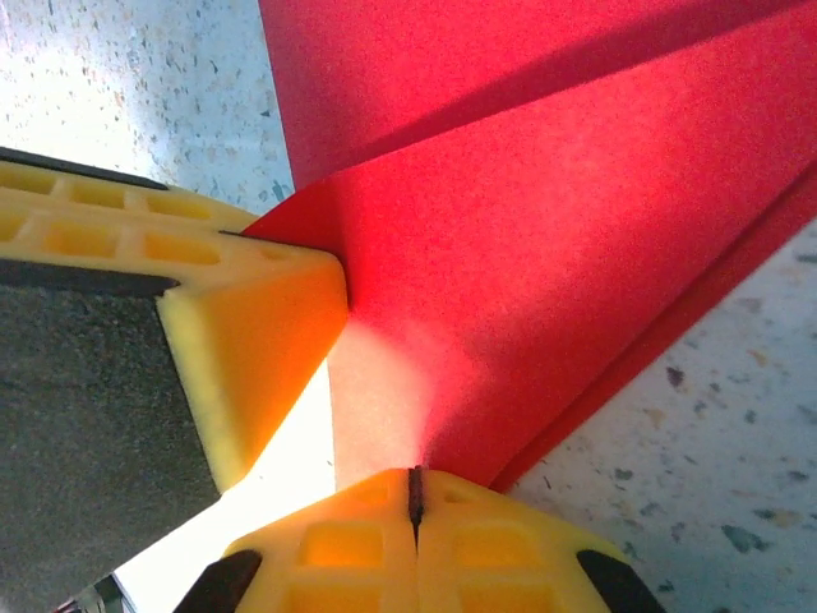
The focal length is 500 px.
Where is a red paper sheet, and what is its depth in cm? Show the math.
Location: (534, 248)
Opposite edges: (296, 243), (779, 244)
Size in the image = √((779 - 296)² + (244 - 243)²) = 483 px
Actual size ≈ 6.9 cm
Depth = focal length · actual size / size in the image = 500 · 6.9 / 483 = 7.1 cm
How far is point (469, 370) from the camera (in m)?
0.081
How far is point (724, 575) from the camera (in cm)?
6.3
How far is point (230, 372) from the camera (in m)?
0.066
